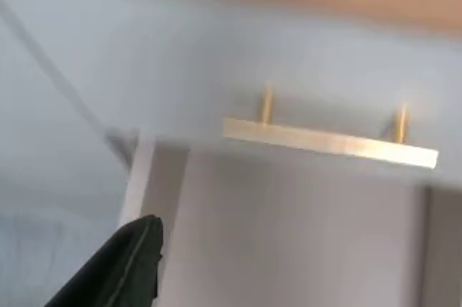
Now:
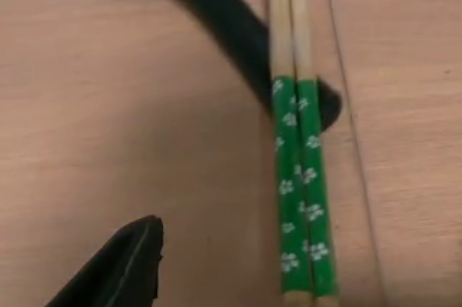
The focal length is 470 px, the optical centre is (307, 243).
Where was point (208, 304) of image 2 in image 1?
out of view
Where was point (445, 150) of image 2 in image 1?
out of view
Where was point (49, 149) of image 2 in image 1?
out of view
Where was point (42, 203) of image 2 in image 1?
out of view
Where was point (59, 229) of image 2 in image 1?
out of view
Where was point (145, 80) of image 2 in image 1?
out of view
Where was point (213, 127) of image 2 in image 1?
out of view
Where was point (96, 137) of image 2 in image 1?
out of view
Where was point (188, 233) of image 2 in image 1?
out of view
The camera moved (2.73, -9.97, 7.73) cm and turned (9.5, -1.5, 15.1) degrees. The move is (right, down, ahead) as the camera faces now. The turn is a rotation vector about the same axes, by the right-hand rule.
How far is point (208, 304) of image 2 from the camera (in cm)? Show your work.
In image 1: out of view, so can't triangulate
Depth ≈ 14.1 cm
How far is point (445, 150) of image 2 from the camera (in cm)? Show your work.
In image 1: out of view, so can't triangulate
Depth ≈ 15.6 cm
